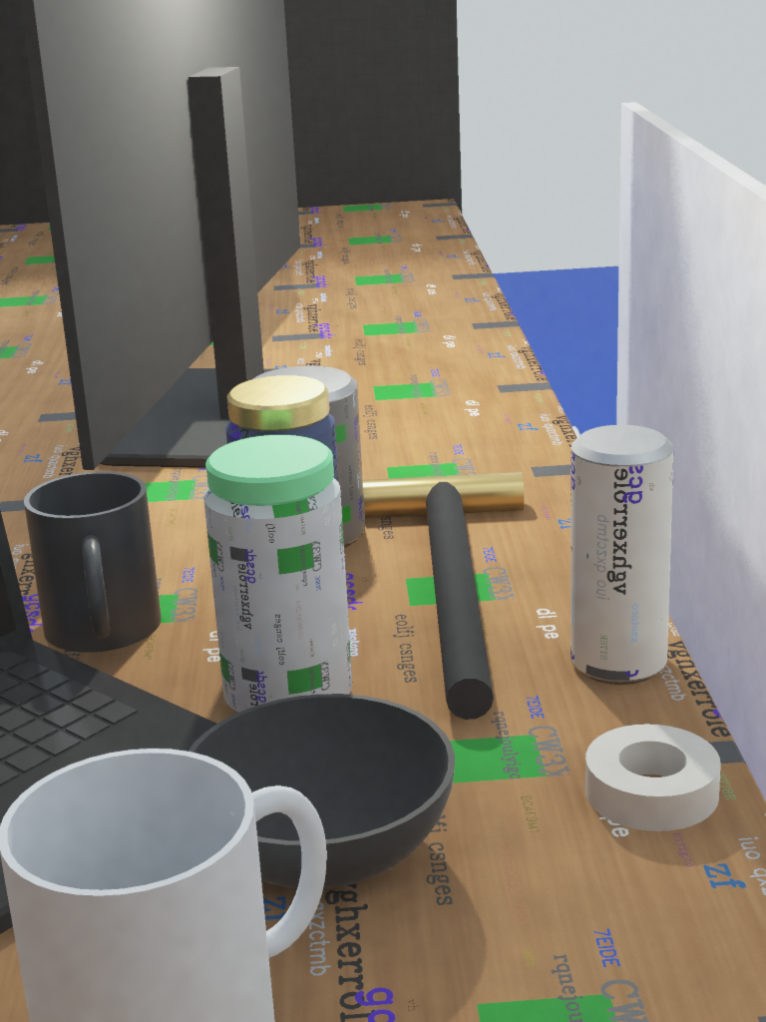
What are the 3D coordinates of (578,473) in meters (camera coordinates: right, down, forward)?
(0.102, -0.019, 0.784)

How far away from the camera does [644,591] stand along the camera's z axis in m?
0.80

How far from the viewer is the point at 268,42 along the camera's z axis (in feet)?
4.45

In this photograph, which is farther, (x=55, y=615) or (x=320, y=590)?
(x=55, y=615)

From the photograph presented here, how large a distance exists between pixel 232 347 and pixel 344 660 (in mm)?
459

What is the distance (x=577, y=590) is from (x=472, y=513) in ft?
0.80

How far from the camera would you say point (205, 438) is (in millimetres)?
1185

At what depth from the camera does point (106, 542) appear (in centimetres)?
86.0

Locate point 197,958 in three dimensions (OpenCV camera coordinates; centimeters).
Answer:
(-6.3, 15.3, 51.4)

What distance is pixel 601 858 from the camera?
67.8 centimetres

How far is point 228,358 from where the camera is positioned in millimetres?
1202

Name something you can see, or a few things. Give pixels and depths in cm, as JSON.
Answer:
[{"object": "hammer", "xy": [452, 567], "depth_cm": 90.9}, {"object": "monitor", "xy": [162, 209], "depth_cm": 107.2}]

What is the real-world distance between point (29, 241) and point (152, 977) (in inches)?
61.20

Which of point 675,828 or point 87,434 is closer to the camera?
point 675,828

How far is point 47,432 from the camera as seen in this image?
1.25 m

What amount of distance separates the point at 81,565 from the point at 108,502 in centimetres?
6.8

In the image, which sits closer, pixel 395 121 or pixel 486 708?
pixel 486 708

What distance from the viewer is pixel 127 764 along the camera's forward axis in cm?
57.4
